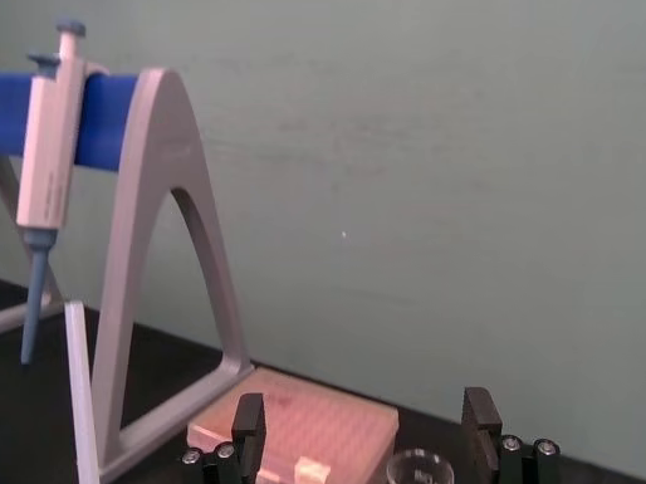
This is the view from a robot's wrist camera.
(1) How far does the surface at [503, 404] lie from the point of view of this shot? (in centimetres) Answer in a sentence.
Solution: Measured from the camera, the surface at [503, 404] is 67.9 cm away.
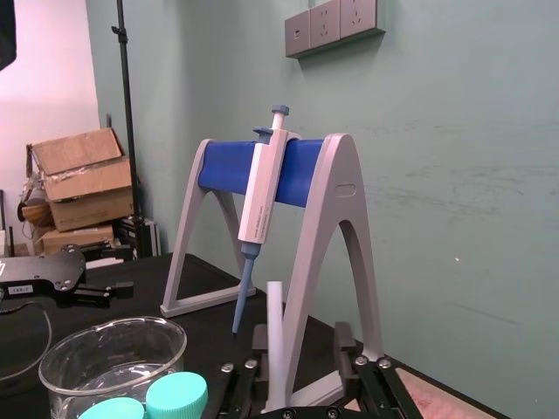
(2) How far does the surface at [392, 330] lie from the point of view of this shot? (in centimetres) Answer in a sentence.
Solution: Measured from the camera, the surface at [392, 330] is 75.6 cm away.
